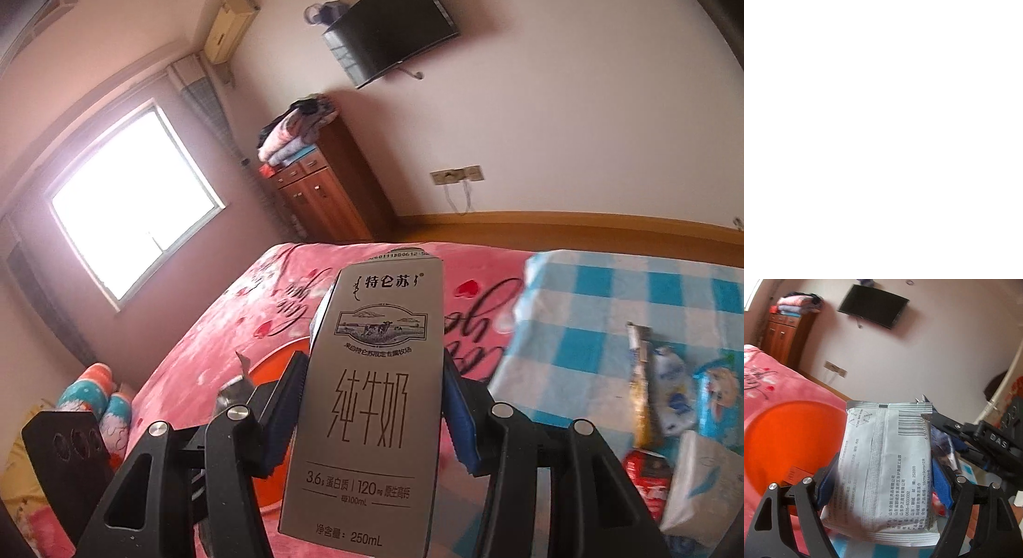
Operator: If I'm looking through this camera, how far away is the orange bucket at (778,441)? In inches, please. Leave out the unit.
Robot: 7
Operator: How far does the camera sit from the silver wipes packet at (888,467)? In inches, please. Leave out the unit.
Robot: 4
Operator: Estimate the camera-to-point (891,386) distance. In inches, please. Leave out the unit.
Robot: 59
